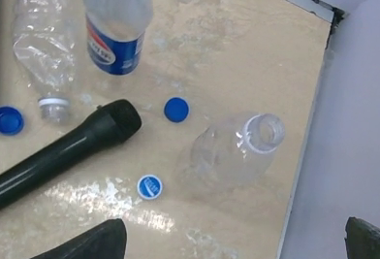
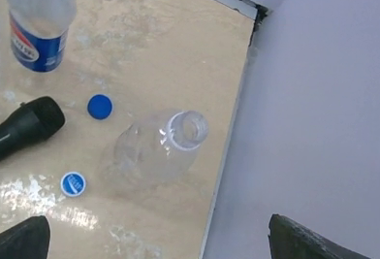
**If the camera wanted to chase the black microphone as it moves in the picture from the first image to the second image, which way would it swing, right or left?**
Left.

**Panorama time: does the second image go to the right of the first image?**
Yes.

